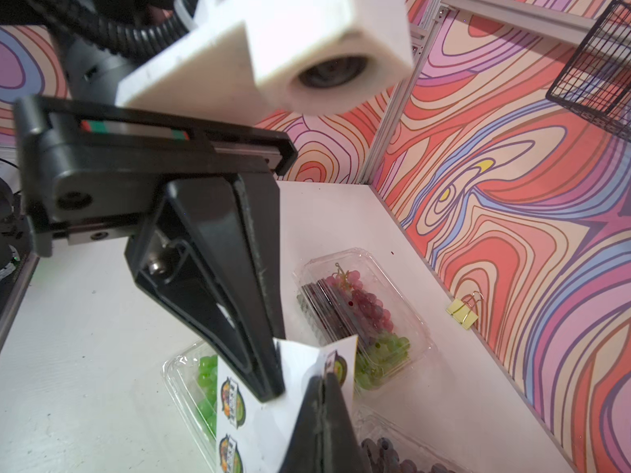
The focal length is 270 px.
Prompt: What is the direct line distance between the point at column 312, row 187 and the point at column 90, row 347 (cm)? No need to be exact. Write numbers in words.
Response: Fifty-four centimetres

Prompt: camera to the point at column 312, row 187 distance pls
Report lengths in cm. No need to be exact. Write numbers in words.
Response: Seventy-five centimetres

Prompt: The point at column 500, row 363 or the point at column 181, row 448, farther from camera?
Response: The point at column 500, row 363

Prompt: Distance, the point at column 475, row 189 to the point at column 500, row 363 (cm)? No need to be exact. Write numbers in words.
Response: Thirty-three centimetres

